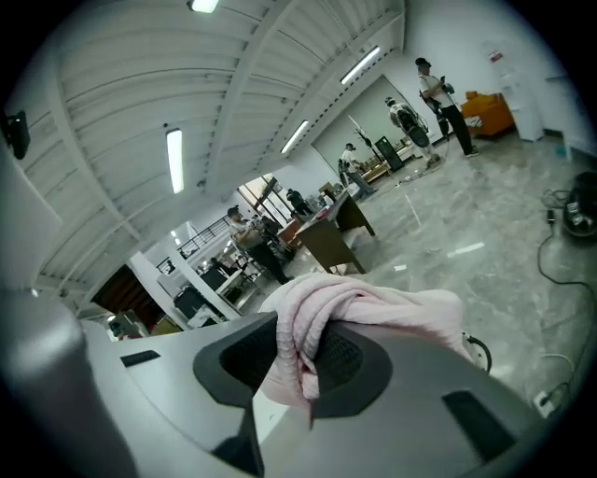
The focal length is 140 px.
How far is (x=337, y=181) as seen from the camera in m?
4.778

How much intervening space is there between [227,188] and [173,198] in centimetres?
146.2

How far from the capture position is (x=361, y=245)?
1873mm

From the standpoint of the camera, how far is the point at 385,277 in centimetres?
112.9

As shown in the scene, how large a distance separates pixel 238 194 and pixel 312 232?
16.602 feet

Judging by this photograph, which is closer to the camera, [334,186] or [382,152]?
[382,152]

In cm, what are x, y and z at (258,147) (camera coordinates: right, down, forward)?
(-96.1, -248.7, 326.2)

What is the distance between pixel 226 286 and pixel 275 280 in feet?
3.735

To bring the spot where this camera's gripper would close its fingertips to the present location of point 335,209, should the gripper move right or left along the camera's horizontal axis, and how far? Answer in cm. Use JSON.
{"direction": "right", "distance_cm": 41.8}

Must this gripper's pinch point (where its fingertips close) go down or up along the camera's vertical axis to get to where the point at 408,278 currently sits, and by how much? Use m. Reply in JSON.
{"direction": "down", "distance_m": 0.246}

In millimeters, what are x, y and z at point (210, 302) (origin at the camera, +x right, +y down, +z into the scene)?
(-1759, 1274, 2526)

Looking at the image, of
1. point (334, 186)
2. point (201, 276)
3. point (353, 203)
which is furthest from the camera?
point (334, 186)

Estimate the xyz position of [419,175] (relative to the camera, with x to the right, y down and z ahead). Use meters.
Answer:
(2.463, -1.322, 2.090)

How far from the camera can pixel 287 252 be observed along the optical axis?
373.0 centimetres

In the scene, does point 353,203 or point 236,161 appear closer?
point 353,203

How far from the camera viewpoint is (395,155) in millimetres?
3167

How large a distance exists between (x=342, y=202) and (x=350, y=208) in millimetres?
317

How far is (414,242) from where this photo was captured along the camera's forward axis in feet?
3.782

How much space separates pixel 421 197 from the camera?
1571 mm

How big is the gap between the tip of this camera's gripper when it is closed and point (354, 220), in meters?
1.982

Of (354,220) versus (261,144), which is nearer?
(354,220)

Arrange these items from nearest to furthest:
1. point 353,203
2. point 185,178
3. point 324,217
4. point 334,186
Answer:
point 324,217 < point 353,203 < point 185,178 < point 334,186

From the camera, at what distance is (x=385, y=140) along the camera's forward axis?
3.055 metres

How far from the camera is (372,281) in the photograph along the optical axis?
121.3 centimetres

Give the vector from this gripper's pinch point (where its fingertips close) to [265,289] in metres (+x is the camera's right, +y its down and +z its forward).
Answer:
(-0.696, 1.089, 3.081)

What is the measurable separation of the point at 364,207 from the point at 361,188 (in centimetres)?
84.5

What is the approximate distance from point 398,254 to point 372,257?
0.318 metres
